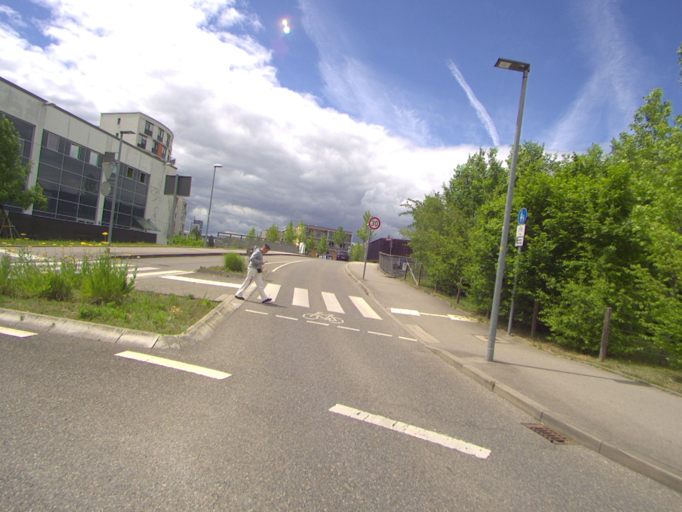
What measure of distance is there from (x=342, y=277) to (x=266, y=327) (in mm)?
13801

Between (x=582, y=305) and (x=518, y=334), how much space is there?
2.27m

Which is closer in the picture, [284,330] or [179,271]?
[284,330]

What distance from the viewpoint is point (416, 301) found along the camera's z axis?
50.3ft

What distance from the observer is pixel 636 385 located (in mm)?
6646

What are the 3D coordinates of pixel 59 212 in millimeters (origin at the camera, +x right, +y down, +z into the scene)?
(-23179, -3424, 35097)

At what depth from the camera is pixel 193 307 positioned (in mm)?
8480

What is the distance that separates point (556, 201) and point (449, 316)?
14.8 feet

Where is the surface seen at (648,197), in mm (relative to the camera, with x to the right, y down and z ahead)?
(8005, -1455, 10867)

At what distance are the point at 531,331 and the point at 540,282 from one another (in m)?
1.75

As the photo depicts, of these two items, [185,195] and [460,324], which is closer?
[460,324]

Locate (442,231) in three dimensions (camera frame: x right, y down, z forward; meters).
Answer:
(4.95, -1.16, 20.39)

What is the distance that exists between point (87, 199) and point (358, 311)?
35.3 metres

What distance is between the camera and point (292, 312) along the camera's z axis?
409 inches

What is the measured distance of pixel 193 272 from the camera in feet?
52.3

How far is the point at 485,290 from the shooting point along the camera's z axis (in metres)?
12.4

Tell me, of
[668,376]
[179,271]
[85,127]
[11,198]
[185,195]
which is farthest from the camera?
[85,127]

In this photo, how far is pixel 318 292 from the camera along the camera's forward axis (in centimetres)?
1505

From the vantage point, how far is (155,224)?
49641 mm

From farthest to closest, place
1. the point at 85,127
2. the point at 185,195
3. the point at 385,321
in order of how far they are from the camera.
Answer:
the point at 85,127 → the point at 185,195 → the point at 385,321

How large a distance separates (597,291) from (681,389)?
2793 millimetres

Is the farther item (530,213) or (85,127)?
(85,127)

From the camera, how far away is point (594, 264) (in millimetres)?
9343
